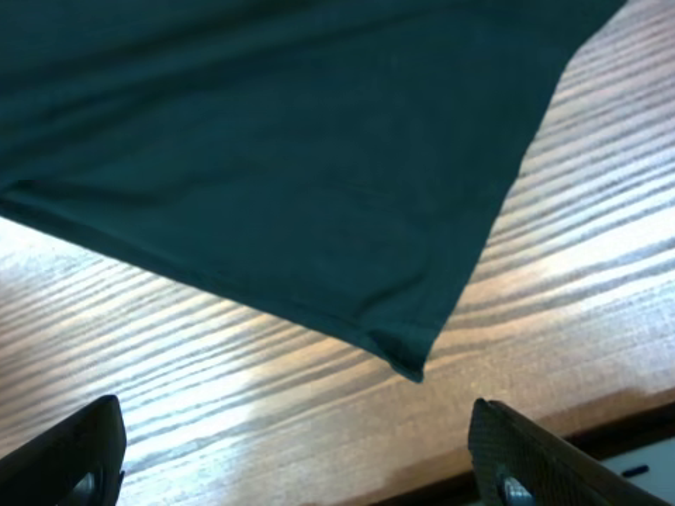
Input: Compute the left/right, up/down and forward/back components of the move to the T-shirt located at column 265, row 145, in the hand frame. Answer in cm. Reply in plain English.
Output: Should be 2.3 cm left, 2.2 cm up and 17.0 cm forward.
